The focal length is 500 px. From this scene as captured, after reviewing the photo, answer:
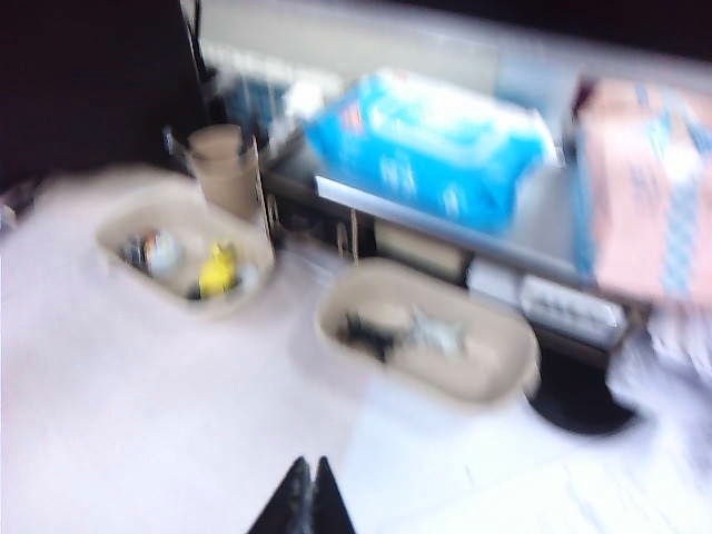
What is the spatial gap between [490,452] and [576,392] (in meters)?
0.09

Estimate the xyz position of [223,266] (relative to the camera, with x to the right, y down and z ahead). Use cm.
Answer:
(-14.1, 0.1, 51.2)

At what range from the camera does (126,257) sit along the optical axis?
0.53 meters

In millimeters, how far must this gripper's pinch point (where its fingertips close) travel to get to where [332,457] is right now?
332

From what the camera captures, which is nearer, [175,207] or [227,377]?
[227,377]

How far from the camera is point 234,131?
1.872ft

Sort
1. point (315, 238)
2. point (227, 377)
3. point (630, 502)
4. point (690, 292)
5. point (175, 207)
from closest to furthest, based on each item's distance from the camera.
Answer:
point (690, 292) < point (630, 502) < point (227, 377) < point (315, 238) < point (175, 207)

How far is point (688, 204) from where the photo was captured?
0.35 meters

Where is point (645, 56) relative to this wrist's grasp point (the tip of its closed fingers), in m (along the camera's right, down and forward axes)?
(0.181, -0.164, 0.212)

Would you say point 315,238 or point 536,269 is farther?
point 315,238

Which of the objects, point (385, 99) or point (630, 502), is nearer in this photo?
point (630, 502)

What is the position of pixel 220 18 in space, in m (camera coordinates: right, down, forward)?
(-0.189, -0.330, 0.679)

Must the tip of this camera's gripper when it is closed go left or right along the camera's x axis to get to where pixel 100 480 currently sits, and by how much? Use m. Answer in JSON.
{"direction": "left", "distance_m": 0.192}

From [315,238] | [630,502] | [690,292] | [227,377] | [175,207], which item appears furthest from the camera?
[175,207]

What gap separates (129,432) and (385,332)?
0.24 metres

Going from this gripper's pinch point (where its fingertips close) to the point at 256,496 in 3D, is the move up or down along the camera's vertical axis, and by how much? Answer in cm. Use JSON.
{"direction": "down", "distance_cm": 13.8}

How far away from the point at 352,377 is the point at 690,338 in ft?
0.87

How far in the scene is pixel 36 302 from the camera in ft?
1.68

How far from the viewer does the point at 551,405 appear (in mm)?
423

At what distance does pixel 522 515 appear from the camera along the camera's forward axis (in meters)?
0.38

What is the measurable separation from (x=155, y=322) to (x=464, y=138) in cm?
34.0

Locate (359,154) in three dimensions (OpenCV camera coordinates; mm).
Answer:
(-2, -98, 446)

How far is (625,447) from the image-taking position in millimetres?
416

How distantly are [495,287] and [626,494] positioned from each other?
0.19m

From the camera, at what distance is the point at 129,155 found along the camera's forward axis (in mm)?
585

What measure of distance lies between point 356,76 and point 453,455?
466 mm

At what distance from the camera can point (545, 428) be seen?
16.77 inches
